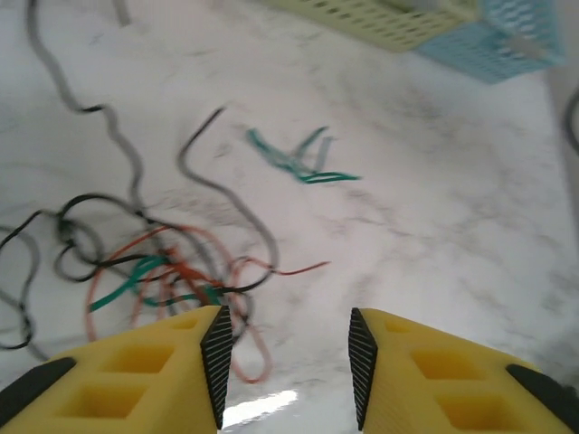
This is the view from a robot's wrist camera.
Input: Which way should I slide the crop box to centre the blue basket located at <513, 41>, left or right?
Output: Right.
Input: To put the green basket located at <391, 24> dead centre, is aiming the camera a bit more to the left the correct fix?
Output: No.
